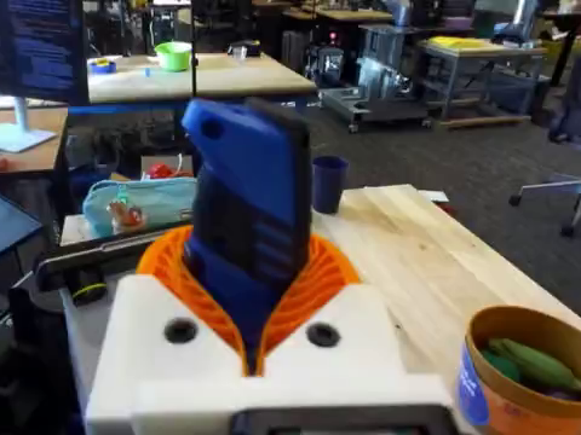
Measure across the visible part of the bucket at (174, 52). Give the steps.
True size: about 19.0 cm
Opposite edges: (157, 56), (190, 56)
Apparent size = 190 - 157 = 33 px
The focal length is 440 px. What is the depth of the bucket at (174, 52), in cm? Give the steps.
Distance = focal length * true size / apparent size = 440 * 19.0 / 33 = 253.3 cm
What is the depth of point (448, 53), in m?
4.23
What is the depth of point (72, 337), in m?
0.26
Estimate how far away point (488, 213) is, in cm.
284.9
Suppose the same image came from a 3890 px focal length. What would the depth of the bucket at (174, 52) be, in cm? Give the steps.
Distance = focal length * true size / apparent size = 3890 * 19.0 / 33 = 2239.7 cm
